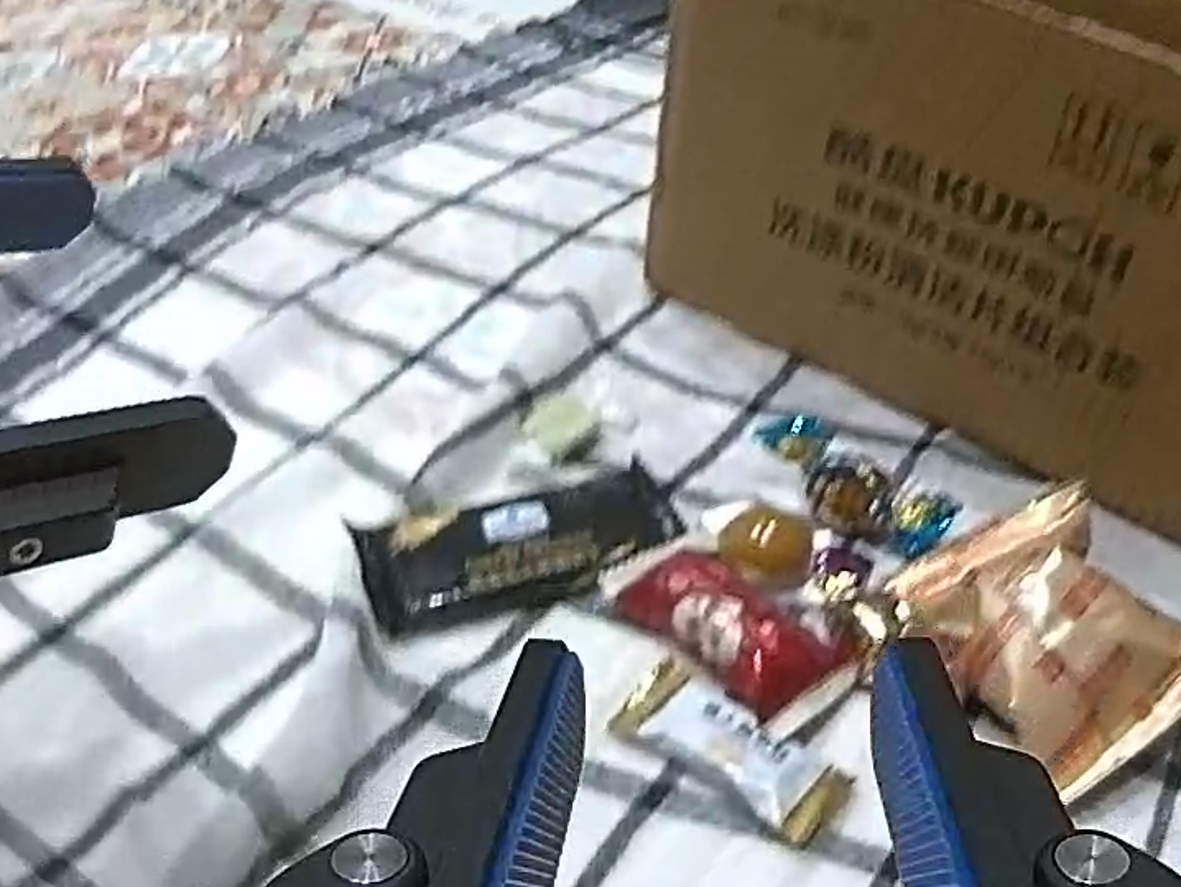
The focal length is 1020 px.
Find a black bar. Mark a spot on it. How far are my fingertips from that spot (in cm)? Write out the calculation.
Where the fingertips would meet: at (736, 672), depth ~ 12.9 cm
Black bar: at (517, 545), depth ~ 27.6 cm
Forward = object depth - fingertip depth = 27.6 - 12.9 = 14.7 cm
Right of the fingertips ~ -6.0 cm
Down from the fingertips ~ 0.6 cm
Total distance = sqrt(forward**2 + right**2 + down**2) = sqrt(14.7**2 + (-6.0)**2 + 0.6**2) = 15.9 cm
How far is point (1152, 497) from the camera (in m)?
0.316
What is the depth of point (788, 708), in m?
0.244
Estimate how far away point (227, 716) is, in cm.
22.6
